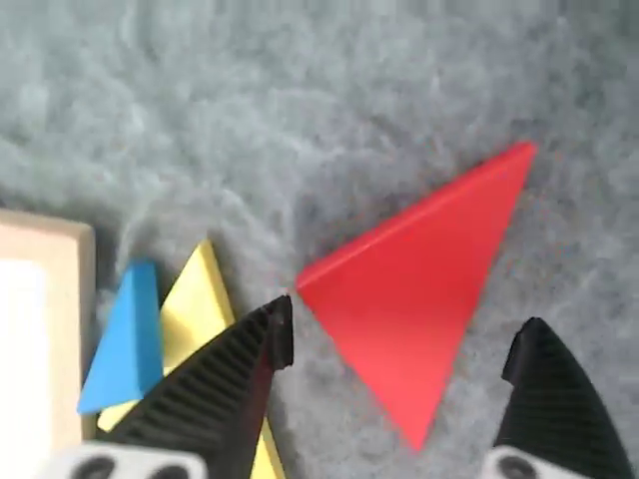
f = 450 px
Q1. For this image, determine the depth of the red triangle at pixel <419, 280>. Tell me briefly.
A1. Roughly 12 centimetres.

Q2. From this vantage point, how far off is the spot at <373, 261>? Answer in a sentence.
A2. Its depth is about 12 centimetres.

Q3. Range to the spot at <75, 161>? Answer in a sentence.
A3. I'd estimate 12 centimetres.

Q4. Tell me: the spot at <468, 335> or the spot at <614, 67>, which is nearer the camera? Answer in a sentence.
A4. That's the spot at <614, 67>.

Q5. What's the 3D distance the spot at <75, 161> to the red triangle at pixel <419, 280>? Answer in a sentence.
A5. It comes to 9 centimetres.

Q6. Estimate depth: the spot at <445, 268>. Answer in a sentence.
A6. The spot at <445, 268> sits about 12 centimetres away.

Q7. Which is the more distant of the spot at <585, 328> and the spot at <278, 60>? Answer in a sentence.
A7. The spot at <585, 328> is further.

